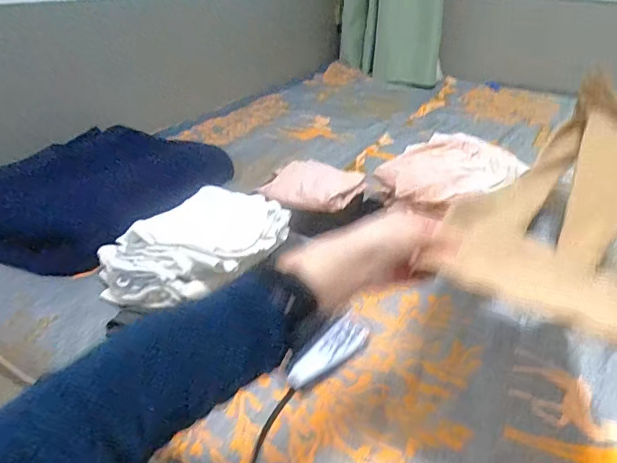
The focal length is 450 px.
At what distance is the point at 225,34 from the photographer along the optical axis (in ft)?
5.65

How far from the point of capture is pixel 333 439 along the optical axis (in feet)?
1.84

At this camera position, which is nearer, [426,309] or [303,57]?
[426,309]

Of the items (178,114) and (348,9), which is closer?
(178,114)

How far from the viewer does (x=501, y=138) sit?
141.2 centimetres

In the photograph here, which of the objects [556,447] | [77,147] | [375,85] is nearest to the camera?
[556,447]

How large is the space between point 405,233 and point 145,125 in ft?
4.60

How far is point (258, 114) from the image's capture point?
150.5 centimetres

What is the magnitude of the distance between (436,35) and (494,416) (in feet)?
5.15

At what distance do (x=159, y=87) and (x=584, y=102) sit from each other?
1.27m

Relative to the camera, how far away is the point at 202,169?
108.5cm

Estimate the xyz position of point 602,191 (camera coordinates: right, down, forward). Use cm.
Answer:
(54.7, -7.4, 80.6)

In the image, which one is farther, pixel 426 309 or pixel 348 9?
pixel 348 9

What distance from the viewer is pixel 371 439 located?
0.56 metres

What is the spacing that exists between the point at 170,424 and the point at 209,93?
5.419 feet

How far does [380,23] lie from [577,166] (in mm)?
1190

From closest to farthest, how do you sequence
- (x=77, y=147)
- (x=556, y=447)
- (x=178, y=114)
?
(x=556, y=447)
(x=77, y=147)
(x=178, y=114)

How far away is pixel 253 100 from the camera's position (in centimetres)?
161.3

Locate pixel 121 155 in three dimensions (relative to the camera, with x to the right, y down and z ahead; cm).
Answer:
(-38.8, -15.7, 96.6)

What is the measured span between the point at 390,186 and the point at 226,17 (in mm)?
1101

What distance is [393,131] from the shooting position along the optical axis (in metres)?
1.50

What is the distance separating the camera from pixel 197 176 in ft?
3.54

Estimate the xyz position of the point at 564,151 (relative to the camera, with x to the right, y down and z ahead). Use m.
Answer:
(0.536, -0.168, 0.913)
